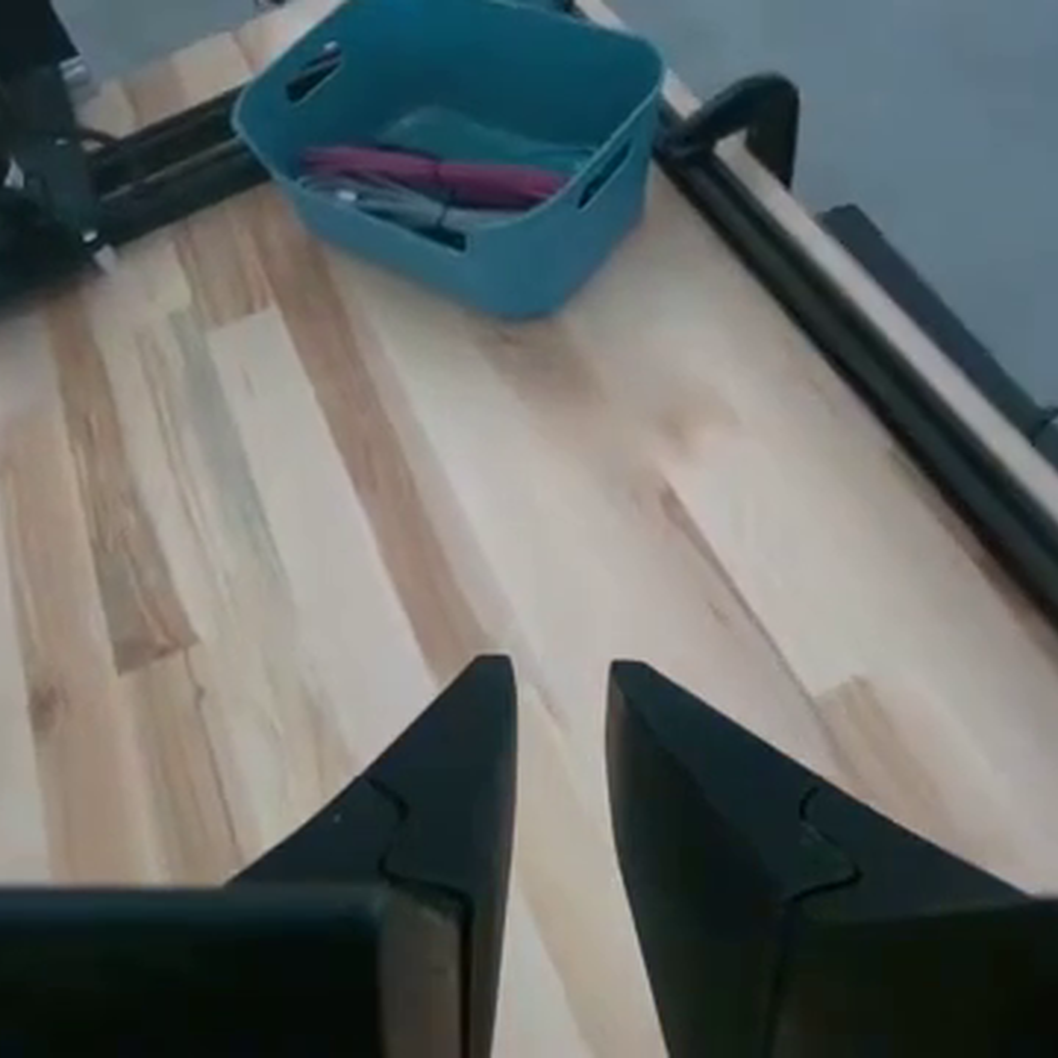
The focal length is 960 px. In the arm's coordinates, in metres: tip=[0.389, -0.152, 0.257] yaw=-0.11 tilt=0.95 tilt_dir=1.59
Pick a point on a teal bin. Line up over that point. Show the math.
Teal bin: at (559, 213)
Going straight down, the gripper lands at: (641, 1000)
Error right in the picture ≈ -0.004 m
Error up in the picture ≈ 0.311 m
Picture right, in the arm's axes = (cos(yaw), sin(yaw)) = (cos(-0.11), sin(-0.11)) = (0.994, -0.110)
Picture up, in the arm's axes = (-sin(yaw), cos(yaw)) = (0.110, 0.994)
Move = error right × picture right + error up × picture up = -0.004 × (0.994, -0.110) + 0.311 × (0.110, 0.994) = (0.030, 0.310) m
Goal = tip + move = (0.389, -0.152) + (0.030, 0.310) = (0.419, 0.158) m
Distance to move = √(0.030² + 0.310²) = 0.311 m
Lined up before the move (within 0.02 m)? 0.311 ≥ 0.02, so no
